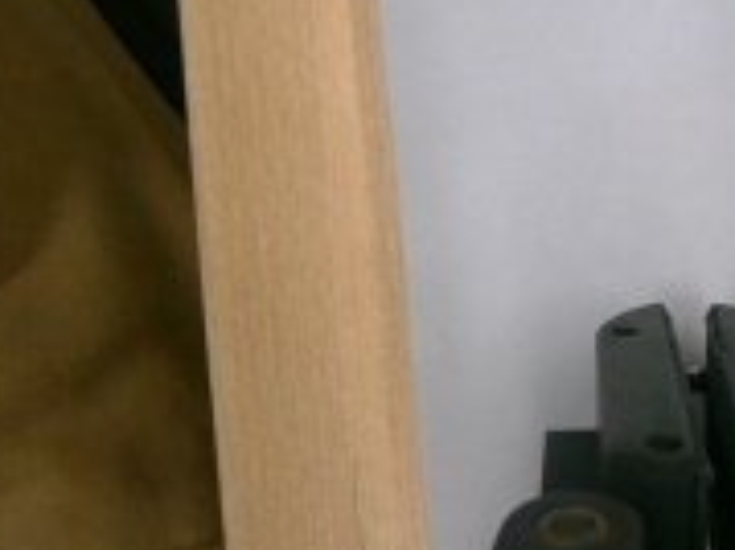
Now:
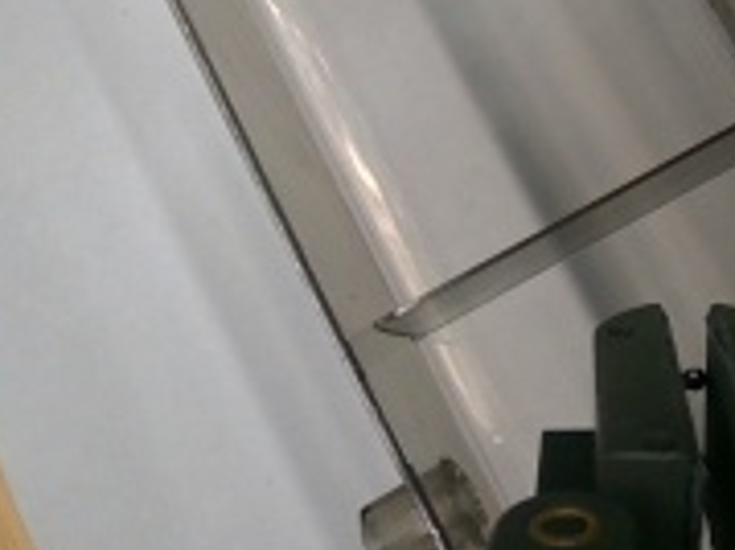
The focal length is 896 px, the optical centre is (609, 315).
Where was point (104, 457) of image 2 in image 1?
[568, 319]
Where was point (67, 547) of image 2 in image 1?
[462, 434]
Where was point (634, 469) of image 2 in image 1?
on the gripper
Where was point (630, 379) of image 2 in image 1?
on the gripper
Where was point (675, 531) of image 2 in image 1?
on the gripper
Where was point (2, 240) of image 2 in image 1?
out of view
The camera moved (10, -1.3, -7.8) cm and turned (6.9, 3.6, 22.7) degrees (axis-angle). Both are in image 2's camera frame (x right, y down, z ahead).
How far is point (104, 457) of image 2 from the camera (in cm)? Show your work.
In image 1: (568, 319)
Lens distortion: small
Without the rotation = (568, 319) rotated by (-6.9, -3.6, -22.7) degrees = (538, 452)
Disparity in x = 538 - 104 = 434 px
Pixels from centre = 538 - 609 = -71 px
Depth = (focal length * move right - pixels from centre * move ahead) / disparity = (896 * 10 - (-71) * (-7.8)) / 434 = (8960 - 553.8) / 434 = 8406.2 / 434 = 19.4 cm
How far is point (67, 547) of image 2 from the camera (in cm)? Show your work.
In image 1: (462, 434)
Lens distortion: small
Without the rotation = (462, 434) rotated by (-6.9, -3.6, -22.7) degrees = (482, 606)
Disparity in x = 482 - 67 = 415 px
Pixels from centre = 482 - 609 = -127 px
Depth = (focal length * move right - pixels from centre * move ahead) / disparity = (896 * 10 - (-127) * (-7.8)) / 415 = (8960 - 990.6) / 415 = 7969.4 / 415 = 19.2 cm
